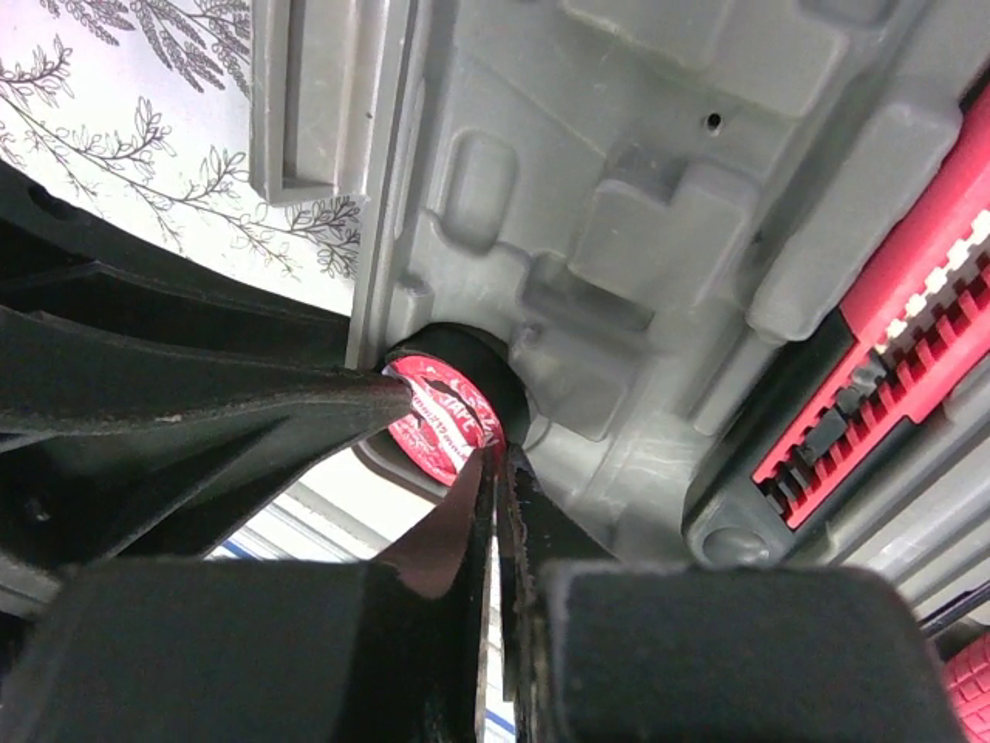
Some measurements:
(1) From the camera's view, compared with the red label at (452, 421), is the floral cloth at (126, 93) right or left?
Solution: Left.
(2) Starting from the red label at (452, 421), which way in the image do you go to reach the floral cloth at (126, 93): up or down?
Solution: Up.
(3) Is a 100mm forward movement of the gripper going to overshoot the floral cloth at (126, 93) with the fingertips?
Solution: Yes.
